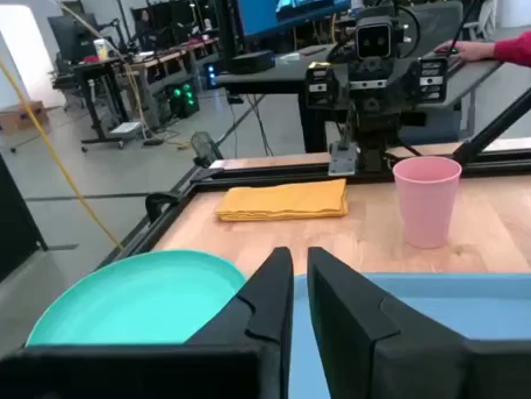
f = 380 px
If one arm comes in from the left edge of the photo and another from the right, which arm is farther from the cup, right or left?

left

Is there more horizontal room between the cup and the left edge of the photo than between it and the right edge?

yes

